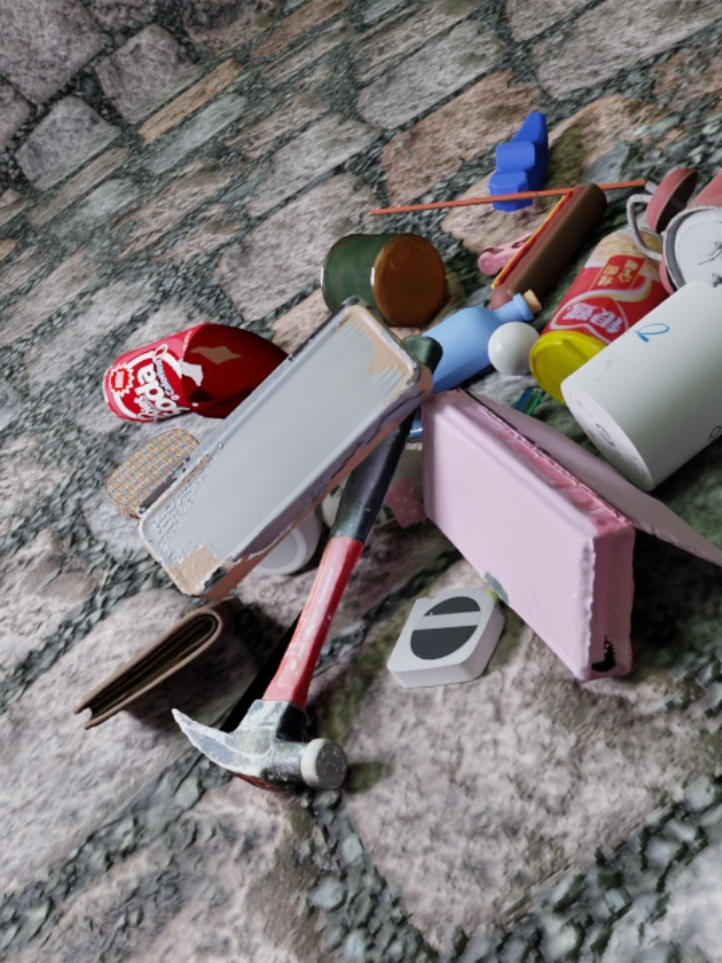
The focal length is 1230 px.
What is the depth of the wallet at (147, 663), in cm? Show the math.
Endpoints: (84, 725), (238, 601)
True size: about 13.6 cm
Size in the image = sqrt((238 - 84)^2 + (725 - 601)^2) = 198 px
Distance from the camera = focal length * true size / size in the image = 1230 * 13.6 / 198 = 84.5 cm
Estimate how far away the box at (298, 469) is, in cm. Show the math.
Endpoints: (165, 572), (399, 338)
True size: about 22.3 cm
Size in the image = sqrt((399 - 165)^2 + (572 - 338)^2) = 331 px
Distance from the camera = focal length * true size / size in the image = 1230 * 22.3 / 331 = 82.9 cm
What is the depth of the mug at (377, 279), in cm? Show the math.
Endpoints: (321, 280), (446, 280)
True size: about 11.1 cm
Size in the image = 446 - 321 = 125 px
Distance from the camera = focal length * true size / size in the image = 1230 * 11.1 / 125 = 109.2 cm
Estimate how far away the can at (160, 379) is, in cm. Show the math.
Endpoints: (112, 412), (204, 325)
True size: about 12.6 cm
Size in the image = sqrt((204 - 112)^2 + (412 - 325)^2) = 127 px
Distance from the camera = focal length * true size / size in the image = 1230 * 12.6 / 127 = 122.0 cm
